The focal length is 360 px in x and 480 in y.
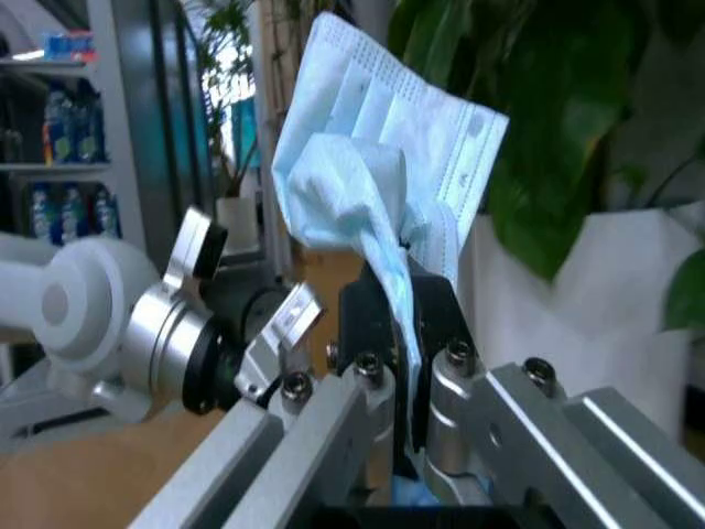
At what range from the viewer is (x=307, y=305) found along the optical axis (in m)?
0.301

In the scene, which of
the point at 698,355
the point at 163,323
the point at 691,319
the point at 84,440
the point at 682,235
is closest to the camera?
the point at 163,323

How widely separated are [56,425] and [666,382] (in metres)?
1.549

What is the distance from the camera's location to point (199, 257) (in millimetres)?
308

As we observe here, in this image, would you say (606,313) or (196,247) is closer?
(196,247)

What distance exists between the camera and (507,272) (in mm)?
655

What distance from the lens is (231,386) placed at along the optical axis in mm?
293

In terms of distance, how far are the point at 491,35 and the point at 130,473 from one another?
109.7 centimetres

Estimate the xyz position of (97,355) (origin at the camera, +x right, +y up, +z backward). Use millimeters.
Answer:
(-212, -55, -293)

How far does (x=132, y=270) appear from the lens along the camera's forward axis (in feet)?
0.992

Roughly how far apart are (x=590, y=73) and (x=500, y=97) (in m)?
0.140

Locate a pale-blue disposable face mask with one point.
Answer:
[375,165]

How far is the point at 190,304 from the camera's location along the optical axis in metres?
0.308

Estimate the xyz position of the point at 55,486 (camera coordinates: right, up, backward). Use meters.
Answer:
(-0.751, -0.417, -0.889)

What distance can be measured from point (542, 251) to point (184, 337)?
48.0cm

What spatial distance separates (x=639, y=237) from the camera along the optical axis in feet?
1.779

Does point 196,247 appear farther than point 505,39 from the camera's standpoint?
No

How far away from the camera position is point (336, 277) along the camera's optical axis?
3.787 ft
